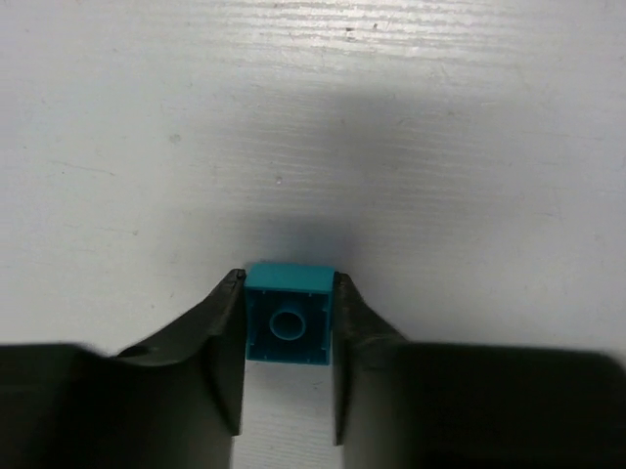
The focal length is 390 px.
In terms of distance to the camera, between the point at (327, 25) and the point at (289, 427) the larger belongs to the point at (289, 427).
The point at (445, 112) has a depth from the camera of 12.5 cm.
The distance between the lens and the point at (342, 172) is 13.7 cm.
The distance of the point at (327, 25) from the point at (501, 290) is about 11.3 cm.
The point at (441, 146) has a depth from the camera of 12.9 cm.
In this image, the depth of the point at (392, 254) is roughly 14.6 cm.
